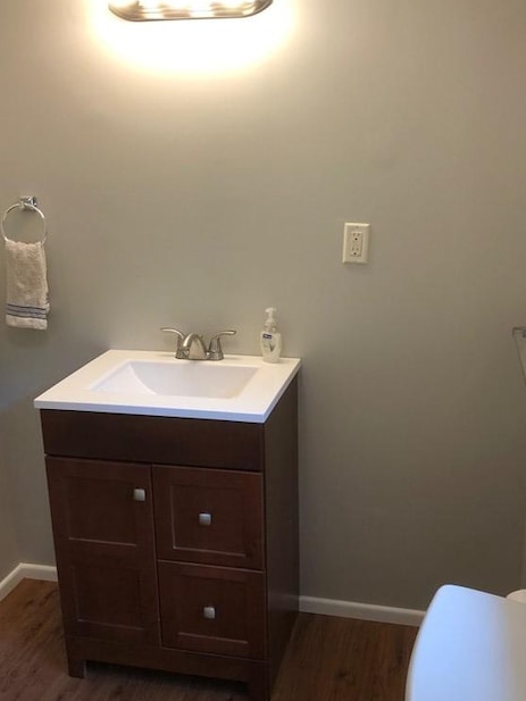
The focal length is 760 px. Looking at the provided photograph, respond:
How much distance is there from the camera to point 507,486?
86.2 inches

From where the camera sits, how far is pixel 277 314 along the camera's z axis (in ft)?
7.27

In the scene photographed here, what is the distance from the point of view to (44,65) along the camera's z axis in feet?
7.17

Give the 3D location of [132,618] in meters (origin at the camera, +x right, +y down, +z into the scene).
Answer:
(-0.36, 0.75, 2.11)

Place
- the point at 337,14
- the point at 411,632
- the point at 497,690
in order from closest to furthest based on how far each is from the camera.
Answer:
the point at 497,690, the point at 337,14, the point at 411,632

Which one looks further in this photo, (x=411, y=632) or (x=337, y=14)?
(x=411, y=632)

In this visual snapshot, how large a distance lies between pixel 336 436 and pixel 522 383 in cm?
55

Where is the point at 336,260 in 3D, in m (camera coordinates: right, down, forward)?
(0.21, -0.25, 2.14)

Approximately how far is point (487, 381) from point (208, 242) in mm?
884

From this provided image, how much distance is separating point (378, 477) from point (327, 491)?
0.17m

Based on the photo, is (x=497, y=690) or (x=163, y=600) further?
(x=163, y=600)

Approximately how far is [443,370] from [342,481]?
0.46m

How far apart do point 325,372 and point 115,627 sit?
3.08 feet

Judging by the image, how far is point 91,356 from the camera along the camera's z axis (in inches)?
94.0

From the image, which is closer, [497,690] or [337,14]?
[497,690]

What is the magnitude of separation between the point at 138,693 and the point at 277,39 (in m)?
1.83

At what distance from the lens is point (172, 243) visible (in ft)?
7.35

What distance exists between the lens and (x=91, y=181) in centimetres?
224

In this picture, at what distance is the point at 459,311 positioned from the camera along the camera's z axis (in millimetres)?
2097

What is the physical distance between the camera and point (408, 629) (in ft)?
7.78

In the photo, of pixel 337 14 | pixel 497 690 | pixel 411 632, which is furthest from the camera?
pixel 411 632

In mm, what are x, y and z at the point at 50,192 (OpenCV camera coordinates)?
(-629, -467, 2282)

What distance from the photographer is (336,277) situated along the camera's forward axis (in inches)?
84.8
